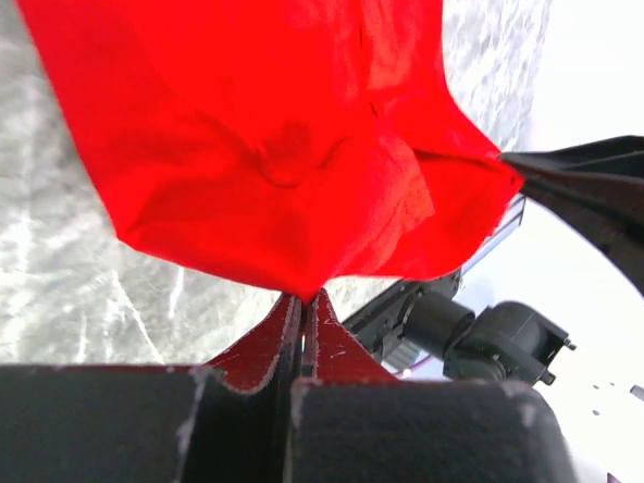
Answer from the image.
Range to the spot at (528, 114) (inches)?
21.1 in.
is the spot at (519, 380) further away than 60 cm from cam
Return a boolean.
False
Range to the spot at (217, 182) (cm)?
21.7 cm.
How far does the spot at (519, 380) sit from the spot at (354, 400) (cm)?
38.4 cm.
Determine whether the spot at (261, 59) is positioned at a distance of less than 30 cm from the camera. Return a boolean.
True
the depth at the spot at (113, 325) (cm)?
23.2 cm.
